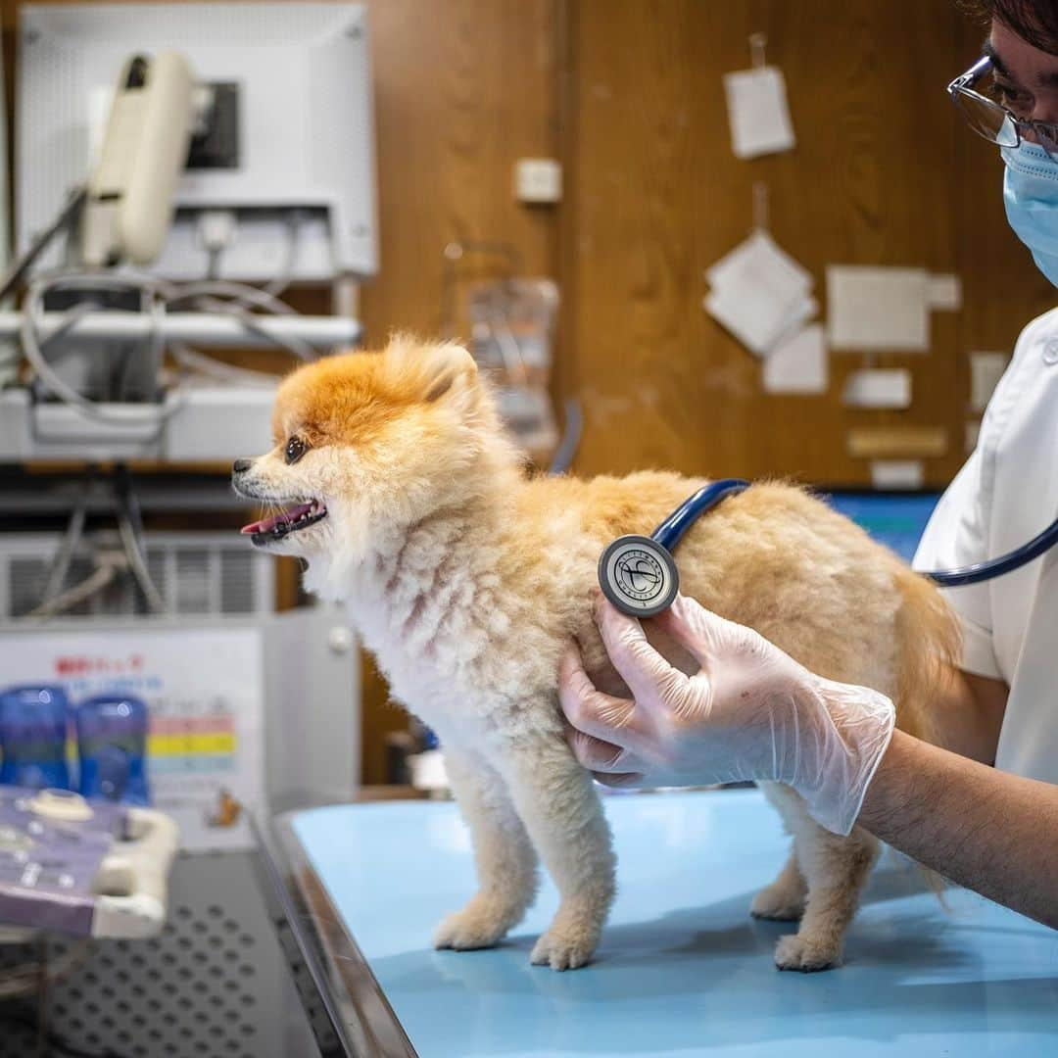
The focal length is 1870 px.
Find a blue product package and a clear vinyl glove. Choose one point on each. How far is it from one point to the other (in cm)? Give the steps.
Blue product package: pixel (114, 748), depth: about 147.8 cm
Clear vinyl glove: pixel (724, 716), depth: about 99.4 cm
Gap in the image plane: about 43.7 cm
Depth gap = 147.8 - 99.4 = 48.4 cm
Total distance = sqrt(gap in the image plane^2 + depth gap^2) = sqrt(43.7^2 + 48.4^2) = 65.2 cm
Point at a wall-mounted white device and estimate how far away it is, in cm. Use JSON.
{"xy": [140, 161], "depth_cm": 175.3}
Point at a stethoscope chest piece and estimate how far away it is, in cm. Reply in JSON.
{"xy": [638, 576], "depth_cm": 101.0}
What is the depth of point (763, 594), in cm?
104.7
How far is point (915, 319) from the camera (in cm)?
238.6
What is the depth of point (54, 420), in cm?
167.2
